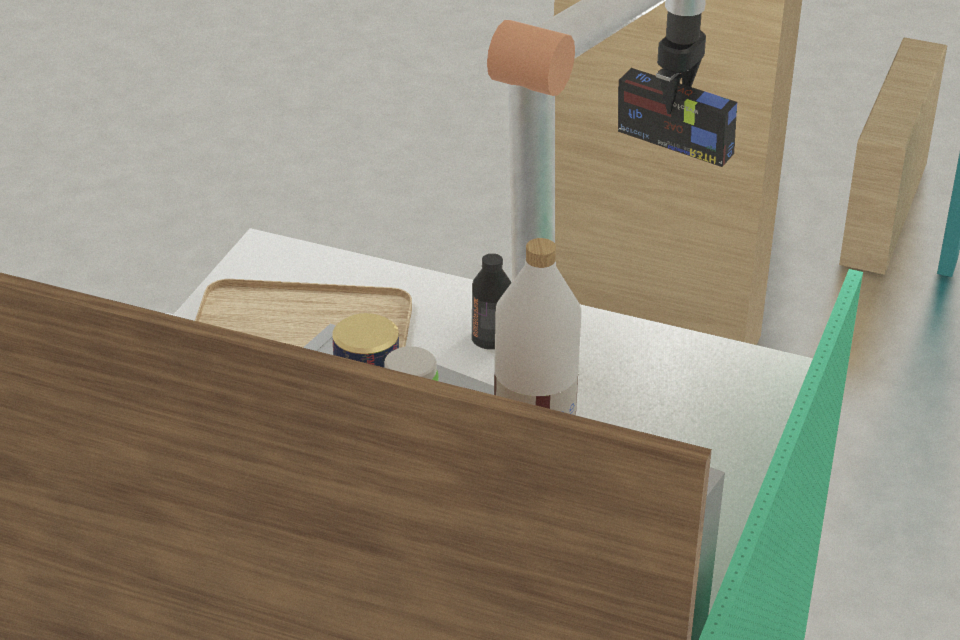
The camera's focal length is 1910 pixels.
What's the distance to the box at pixel 687,121 from the camera position in m? Number only. Answer: 2.77
i need the depth for the bottle at pixel 487,299
(in m) Number only. Answer: 2.73
From where this photo was taken, how far away is the surface at 699,290 in m? Number only. Answer: 3.96
Could you work out the distance between the bottle at pixel 487,299 and the box at pixel 687,121 in m? Number only. Answer: 0.39
closest to cam between the surface at 560,382 and the surface at 319,286? Answer: surface at 560,382
Could you figure out which of the surface at 631,621 and the surface at 348,297 is farther away? Answer: surface at 348,297
How far does the camera sit from the surface at 87,286 in m? Number only. Answer: 4.32
Camera distance of the surface at 958,241 in m? Number only. Answer: 4.33
